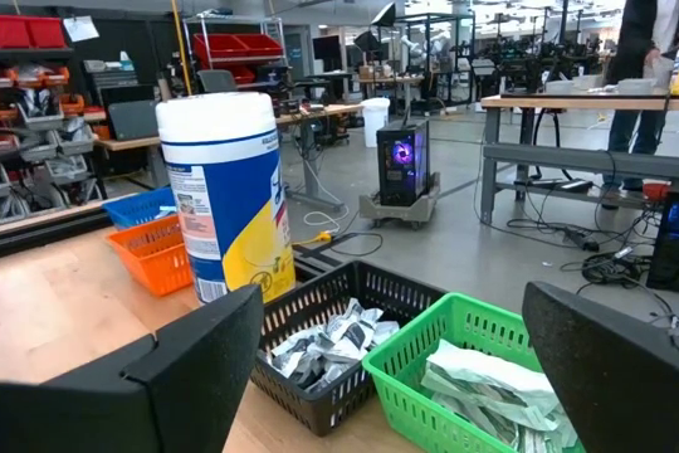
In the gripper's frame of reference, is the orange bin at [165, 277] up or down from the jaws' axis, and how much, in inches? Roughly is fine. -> Move the gripper 6 in down.
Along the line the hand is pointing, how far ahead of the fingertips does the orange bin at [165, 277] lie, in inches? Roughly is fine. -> Around 12 in forward.
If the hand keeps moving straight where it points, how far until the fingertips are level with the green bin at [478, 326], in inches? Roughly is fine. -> 7 in more.
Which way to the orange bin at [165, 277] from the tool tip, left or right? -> Going by the photo, left.
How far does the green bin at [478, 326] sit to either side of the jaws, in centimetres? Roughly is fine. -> 9 cm right or so.
